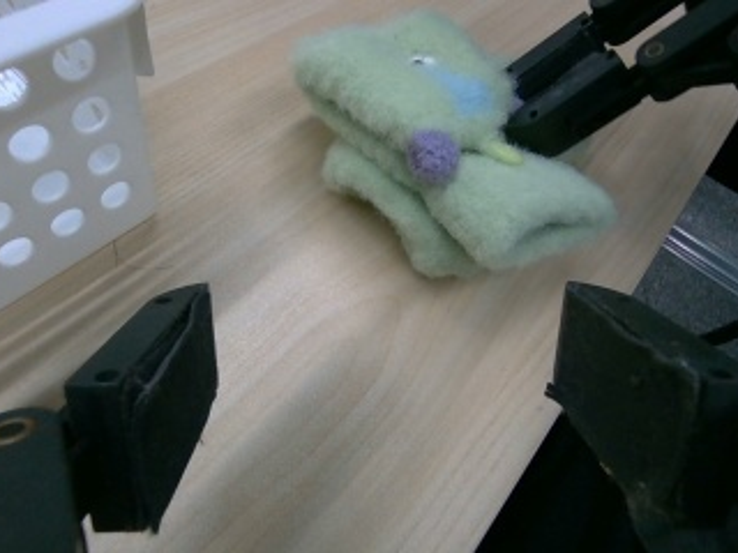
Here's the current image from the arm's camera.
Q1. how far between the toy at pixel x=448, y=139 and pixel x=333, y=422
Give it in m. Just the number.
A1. 0.089

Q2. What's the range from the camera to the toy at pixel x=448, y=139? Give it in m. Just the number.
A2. 0.146

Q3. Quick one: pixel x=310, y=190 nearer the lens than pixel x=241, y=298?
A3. nope

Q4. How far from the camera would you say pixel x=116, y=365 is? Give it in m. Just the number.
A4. 0.067

